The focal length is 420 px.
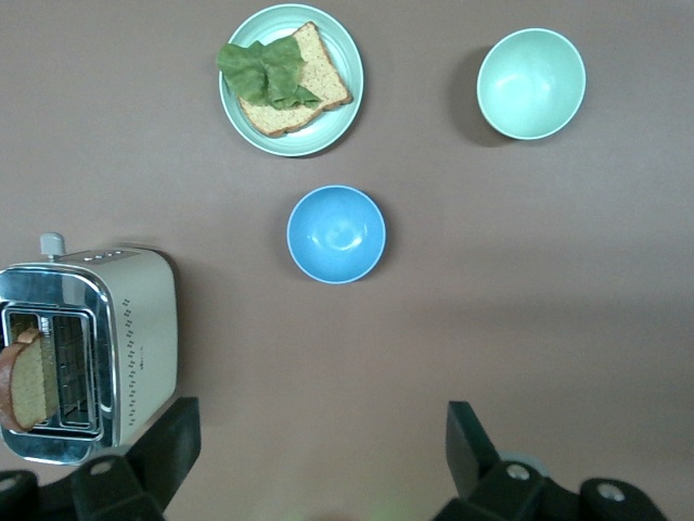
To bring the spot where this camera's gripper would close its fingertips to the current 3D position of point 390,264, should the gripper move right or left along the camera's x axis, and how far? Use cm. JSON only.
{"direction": "right", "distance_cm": 7.1}

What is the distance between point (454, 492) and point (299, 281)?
16.80 inches

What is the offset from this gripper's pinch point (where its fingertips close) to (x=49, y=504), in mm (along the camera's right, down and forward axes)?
(-61, -5, -65)

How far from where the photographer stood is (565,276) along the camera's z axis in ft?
2.03

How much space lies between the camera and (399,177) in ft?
2.00

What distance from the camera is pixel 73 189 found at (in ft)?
2.09

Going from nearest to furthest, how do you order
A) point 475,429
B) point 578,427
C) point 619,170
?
point 475,429
point 619,170
point 578,427

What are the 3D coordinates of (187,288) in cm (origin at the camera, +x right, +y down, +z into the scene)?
(-25.4, 3.6, 65.3)

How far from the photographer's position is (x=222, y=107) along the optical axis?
60.7cm

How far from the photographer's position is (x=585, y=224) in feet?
1.98

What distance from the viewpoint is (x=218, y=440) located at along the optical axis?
2.270ft

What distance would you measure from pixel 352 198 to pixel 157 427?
1.590 feet

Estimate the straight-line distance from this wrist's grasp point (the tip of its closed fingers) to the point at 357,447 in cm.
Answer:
56.6

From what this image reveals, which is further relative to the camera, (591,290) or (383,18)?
(591,290)

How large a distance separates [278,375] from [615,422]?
0.53m

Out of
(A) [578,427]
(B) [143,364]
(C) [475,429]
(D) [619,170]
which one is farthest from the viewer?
(A) [578,427]

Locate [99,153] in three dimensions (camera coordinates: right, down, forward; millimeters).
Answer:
(-377, -167, 626)

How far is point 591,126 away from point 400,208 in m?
0.29

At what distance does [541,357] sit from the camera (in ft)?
2.10

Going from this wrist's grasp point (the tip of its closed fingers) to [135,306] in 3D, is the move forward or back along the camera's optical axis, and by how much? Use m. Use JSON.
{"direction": "forward", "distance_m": 0.363}

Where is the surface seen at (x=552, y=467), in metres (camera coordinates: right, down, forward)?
(0.322, 0.322, 0.665)

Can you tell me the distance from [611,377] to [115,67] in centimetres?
87.1

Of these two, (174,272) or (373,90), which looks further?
(174,272)

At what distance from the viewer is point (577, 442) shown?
0.66 metres

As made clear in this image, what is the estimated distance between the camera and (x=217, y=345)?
665 mm

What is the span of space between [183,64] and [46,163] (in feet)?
0.86
